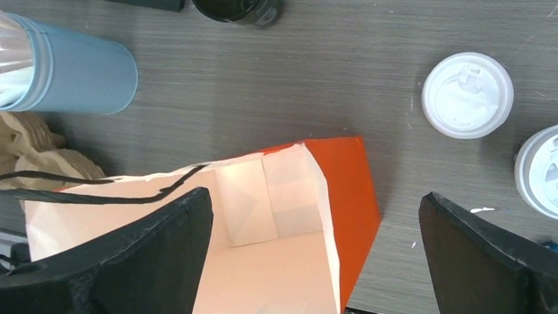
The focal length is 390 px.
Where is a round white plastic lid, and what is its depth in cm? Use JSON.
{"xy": [469, 85], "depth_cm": 42.0}
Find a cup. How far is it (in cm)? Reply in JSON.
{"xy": [84, 82], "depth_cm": 46.8}
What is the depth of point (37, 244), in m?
0.281
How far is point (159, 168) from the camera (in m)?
0.555
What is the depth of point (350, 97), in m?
0.484
